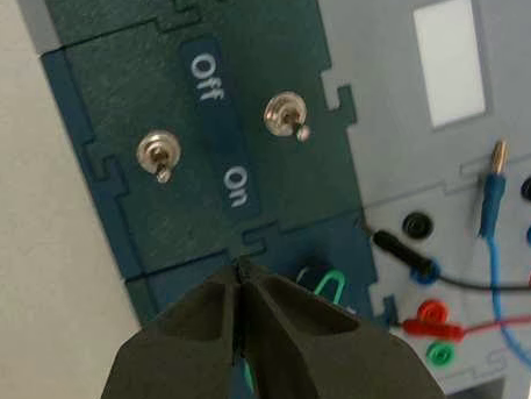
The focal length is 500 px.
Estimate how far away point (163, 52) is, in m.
0.190
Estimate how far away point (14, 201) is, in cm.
28.8
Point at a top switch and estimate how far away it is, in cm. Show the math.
Location: (286, 120)
Opposite edges: (283, 136), (293, 92)
Size in pixels = sqrt((293 - 283)^2 + (136 - 92)^2) = 45 px
True size ≈ 1.8 cm
Depth = focal length * true size / size in pixels = 500 * 1.8 / 45 = 20.0 cm
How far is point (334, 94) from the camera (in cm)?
20.0
